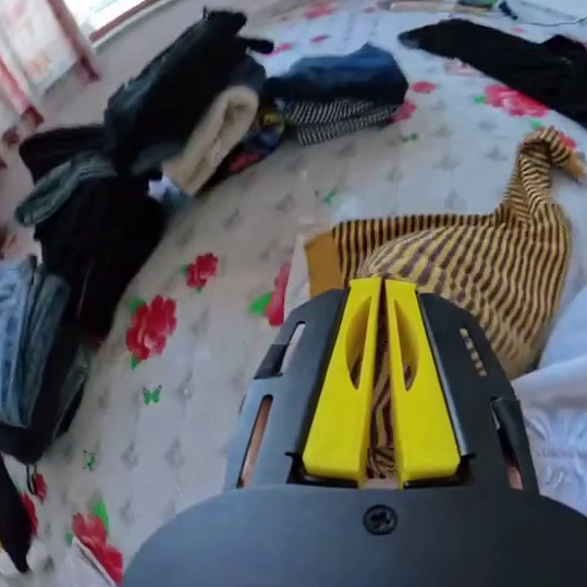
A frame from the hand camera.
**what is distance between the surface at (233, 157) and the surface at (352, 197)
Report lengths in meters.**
0.338

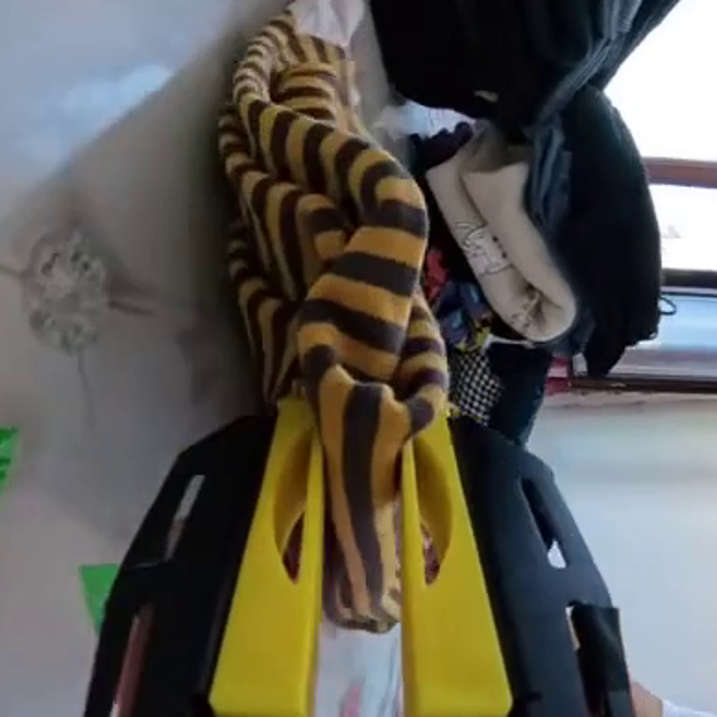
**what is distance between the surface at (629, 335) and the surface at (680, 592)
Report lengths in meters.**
1.748

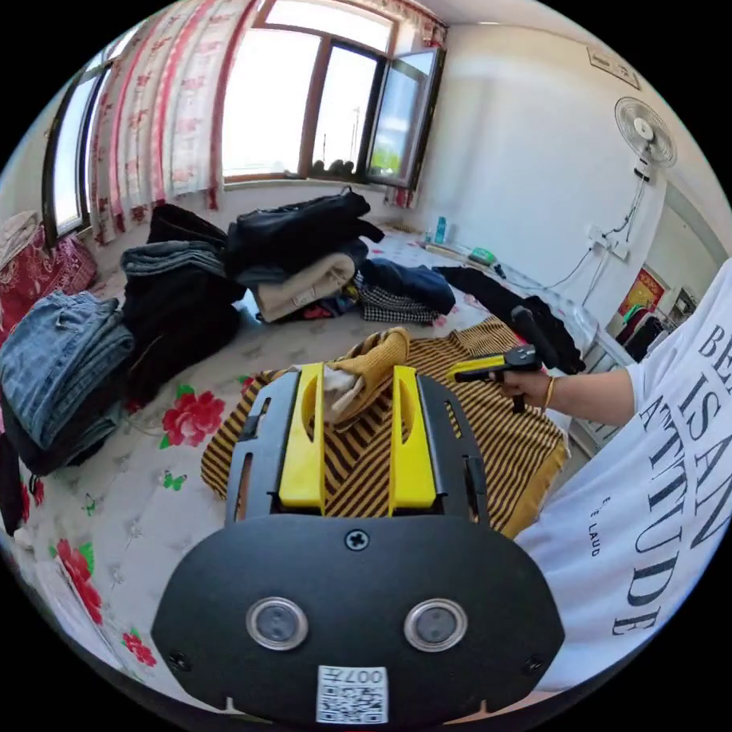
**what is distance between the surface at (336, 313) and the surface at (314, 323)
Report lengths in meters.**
0.076

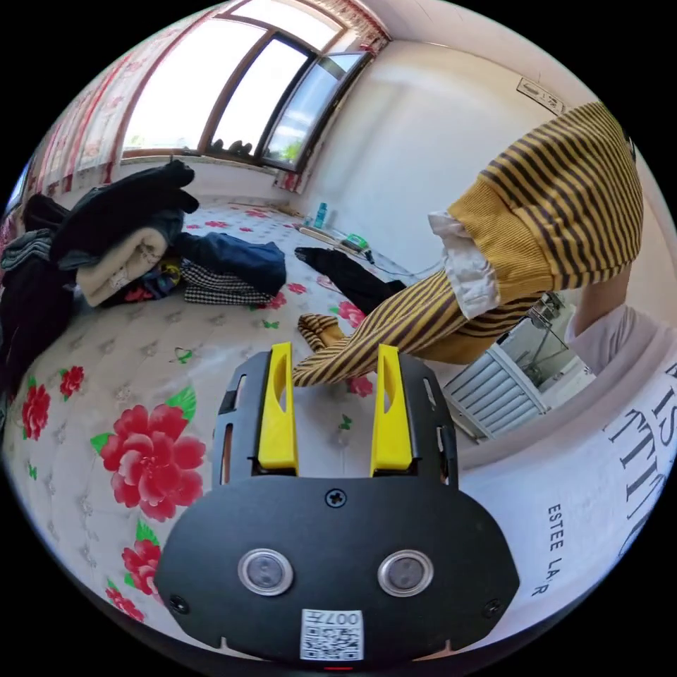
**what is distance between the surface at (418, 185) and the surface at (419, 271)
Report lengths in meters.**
0.744

